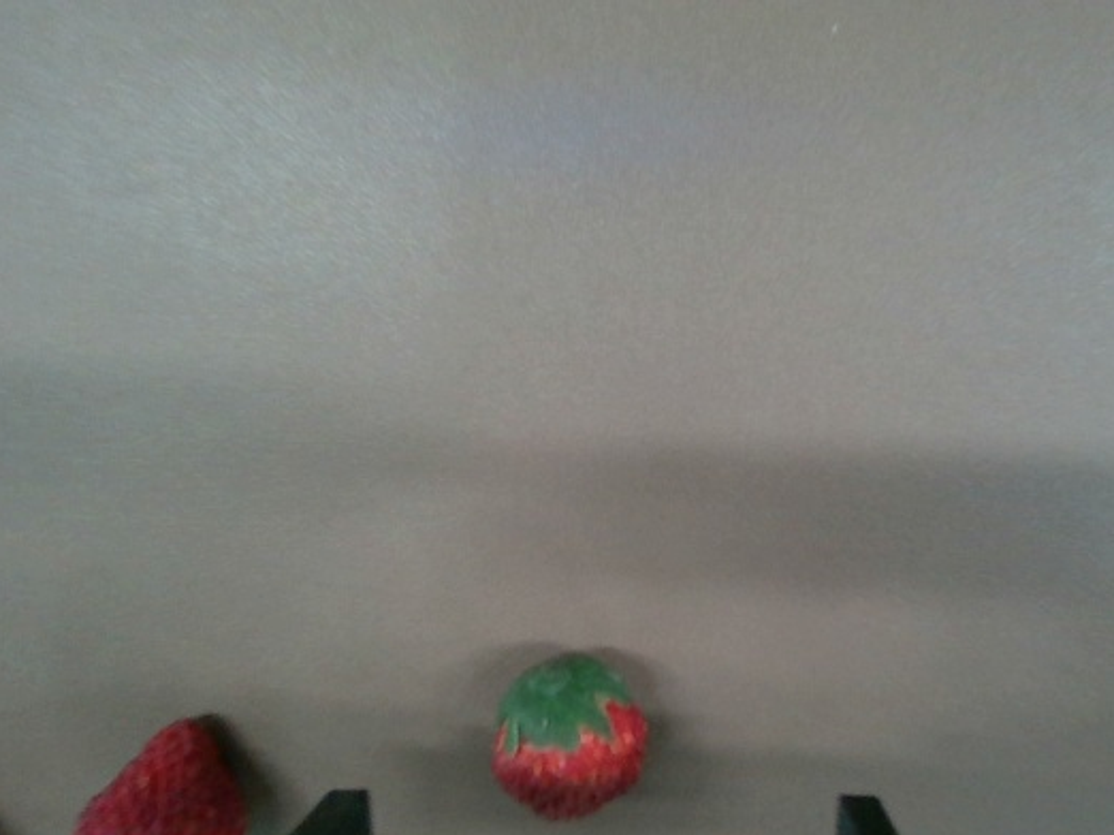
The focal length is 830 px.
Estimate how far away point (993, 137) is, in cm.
16.5
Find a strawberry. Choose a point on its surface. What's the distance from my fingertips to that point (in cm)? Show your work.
Where the fingertips would meet: pixel (612, 816), depth ≈ 16.4 cm
Strawberry: pixel (573, 731), depth ≈ 16.9 cm
Ahead = object depth − fingertip depth = 16.9 − 16.4 = 0.5 cm
Right of the fingertips ≈ -0.8 cm
Down from the fingertips ≈ -1.6 cm
Total distance = √(ahead² + right² + down²) = √(0.5² + (-0.8)² + (-1.6)²) = 1.9 cm
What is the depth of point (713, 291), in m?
0.17
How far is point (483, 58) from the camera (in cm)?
15.9
